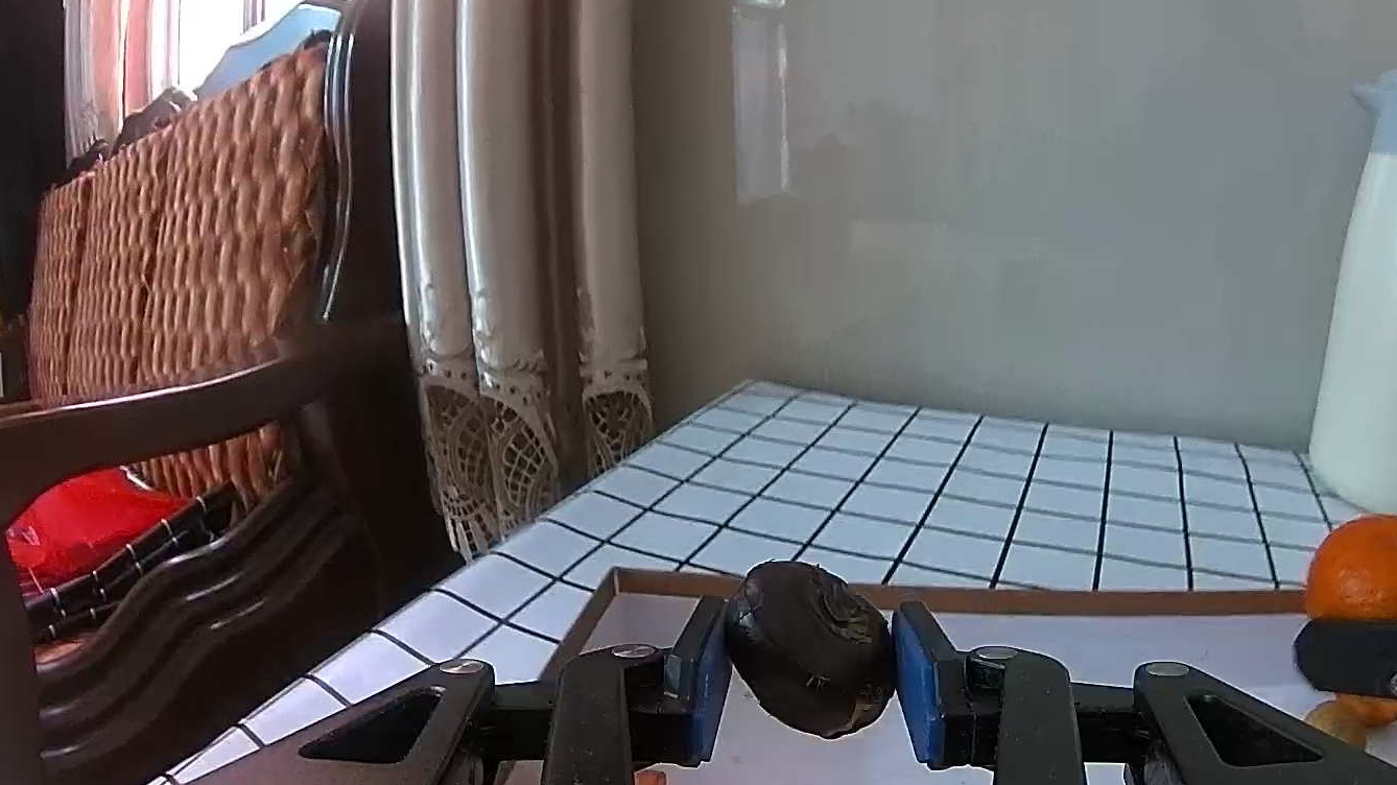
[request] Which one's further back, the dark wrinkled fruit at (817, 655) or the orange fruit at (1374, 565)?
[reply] orange fruit
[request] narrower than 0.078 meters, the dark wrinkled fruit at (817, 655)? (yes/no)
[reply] yes
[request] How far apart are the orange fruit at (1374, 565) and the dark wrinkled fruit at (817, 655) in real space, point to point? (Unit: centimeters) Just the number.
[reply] 14
